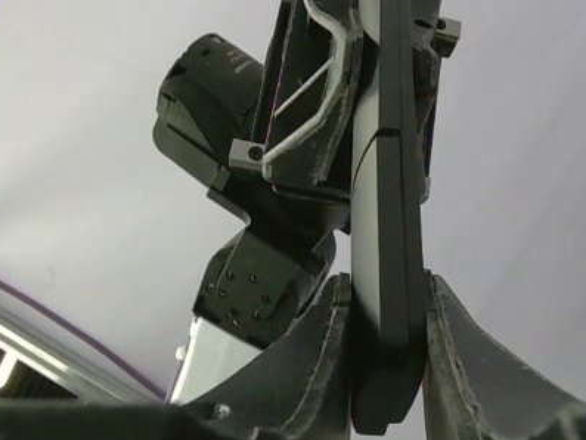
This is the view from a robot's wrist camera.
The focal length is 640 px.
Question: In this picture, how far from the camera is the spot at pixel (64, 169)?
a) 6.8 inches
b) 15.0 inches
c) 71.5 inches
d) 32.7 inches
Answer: d

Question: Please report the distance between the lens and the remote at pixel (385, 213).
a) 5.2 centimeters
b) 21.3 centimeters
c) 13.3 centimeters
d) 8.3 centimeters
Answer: c

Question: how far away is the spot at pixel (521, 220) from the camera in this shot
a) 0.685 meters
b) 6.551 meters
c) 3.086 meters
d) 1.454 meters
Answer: a

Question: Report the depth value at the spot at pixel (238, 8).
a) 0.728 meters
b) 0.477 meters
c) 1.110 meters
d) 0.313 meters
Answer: a

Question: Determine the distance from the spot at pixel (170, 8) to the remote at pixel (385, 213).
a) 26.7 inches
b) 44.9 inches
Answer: a

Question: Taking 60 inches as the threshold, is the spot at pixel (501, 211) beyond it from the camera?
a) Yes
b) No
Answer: b

